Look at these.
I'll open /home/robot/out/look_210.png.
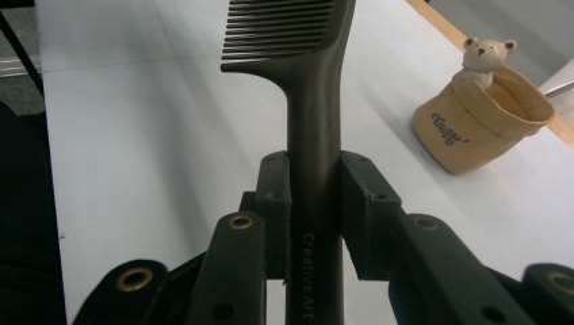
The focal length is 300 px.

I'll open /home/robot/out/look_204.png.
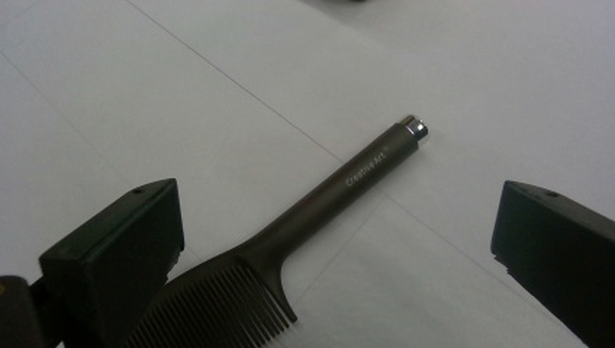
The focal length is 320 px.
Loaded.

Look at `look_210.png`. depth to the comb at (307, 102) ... 9.0 centimeters
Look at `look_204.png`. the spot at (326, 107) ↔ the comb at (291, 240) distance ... 8.7 centimeters
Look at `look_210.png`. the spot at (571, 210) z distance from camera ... 28.8 centimeters
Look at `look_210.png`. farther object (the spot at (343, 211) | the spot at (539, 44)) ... The spot at (539, 44)
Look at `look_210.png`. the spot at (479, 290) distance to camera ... 4.9 centimeters
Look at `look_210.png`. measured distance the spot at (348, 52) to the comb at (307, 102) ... 30.1 centimeters
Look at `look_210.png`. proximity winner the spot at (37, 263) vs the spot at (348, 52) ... The spot at (37, 263)
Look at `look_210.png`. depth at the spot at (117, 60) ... 26.4 centimeters
